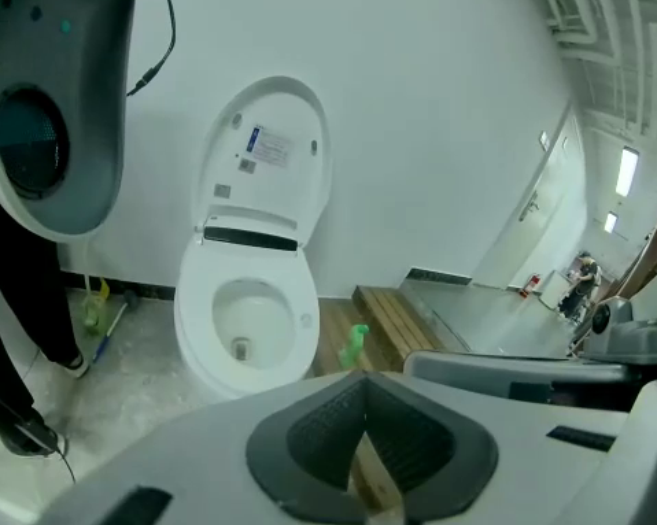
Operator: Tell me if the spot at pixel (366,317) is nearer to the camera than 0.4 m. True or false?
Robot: false
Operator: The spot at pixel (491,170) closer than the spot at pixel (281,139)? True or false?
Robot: false
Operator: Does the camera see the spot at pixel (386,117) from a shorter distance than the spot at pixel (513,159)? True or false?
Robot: true
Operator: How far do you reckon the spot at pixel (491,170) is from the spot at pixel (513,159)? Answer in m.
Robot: 0.264 m
